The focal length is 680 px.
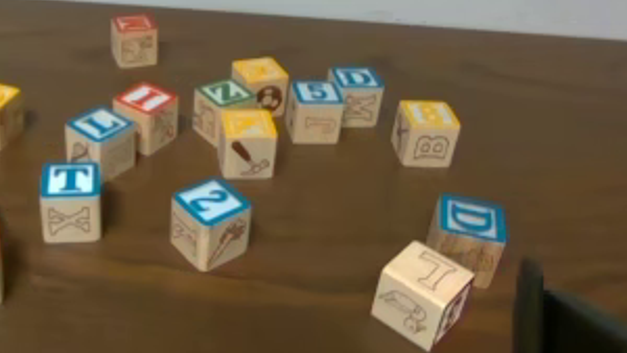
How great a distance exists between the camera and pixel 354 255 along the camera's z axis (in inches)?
14.59

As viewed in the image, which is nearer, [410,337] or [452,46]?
[410,337]

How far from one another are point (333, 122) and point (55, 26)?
26.6 cm

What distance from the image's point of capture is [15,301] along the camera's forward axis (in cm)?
30.5

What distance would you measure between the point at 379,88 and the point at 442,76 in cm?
11.1

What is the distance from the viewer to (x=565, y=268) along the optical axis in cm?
38.9

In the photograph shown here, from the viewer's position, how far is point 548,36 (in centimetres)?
64.4

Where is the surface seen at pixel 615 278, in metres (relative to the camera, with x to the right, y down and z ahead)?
(0.150, 0.051, 0.390)

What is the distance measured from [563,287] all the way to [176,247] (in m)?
0.195

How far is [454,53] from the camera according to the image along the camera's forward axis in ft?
1.943

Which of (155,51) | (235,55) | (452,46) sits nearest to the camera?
(155,51)

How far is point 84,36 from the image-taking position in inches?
20.87

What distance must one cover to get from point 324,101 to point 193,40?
0.169 metres

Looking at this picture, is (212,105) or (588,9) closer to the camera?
(212,105)

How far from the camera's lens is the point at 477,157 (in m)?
0.466

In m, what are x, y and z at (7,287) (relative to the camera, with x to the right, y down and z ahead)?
(-0.146, 0.055, 0.310)

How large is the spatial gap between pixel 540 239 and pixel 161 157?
218 millimetres

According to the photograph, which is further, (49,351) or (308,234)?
(308,234)

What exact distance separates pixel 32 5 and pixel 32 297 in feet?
1.164

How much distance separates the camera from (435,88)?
21.07 inches

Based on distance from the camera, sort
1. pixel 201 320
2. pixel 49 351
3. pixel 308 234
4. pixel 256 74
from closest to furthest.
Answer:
pixel 49 351 < pixel 201 320 < pixel 308 234 < pixel 256 74

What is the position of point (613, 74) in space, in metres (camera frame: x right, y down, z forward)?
(0.233, -0.084, 0.594)

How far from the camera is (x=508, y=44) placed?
0.617 meters
